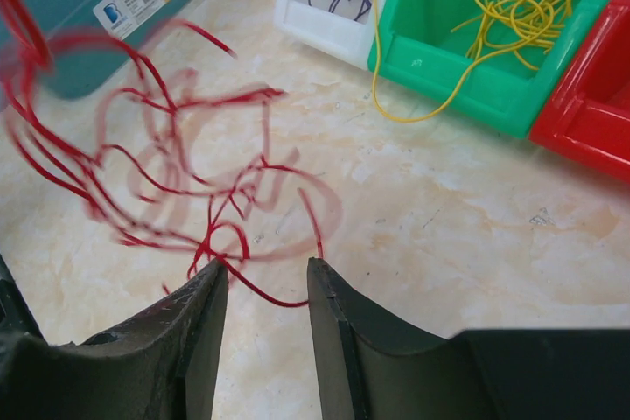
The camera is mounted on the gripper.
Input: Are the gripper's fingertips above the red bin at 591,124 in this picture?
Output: no
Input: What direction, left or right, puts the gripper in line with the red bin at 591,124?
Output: right
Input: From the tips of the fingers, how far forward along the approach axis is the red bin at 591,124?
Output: about 6.9 cm
